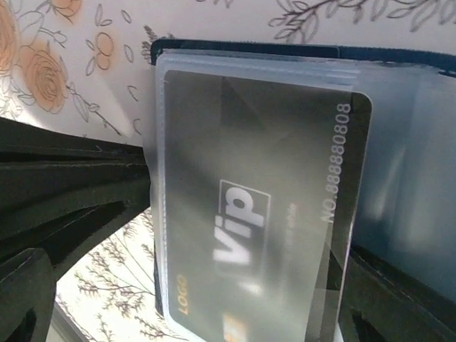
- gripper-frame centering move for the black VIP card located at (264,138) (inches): right 0.6 and up 1.2
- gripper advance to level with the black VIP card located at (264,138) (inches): 0.5
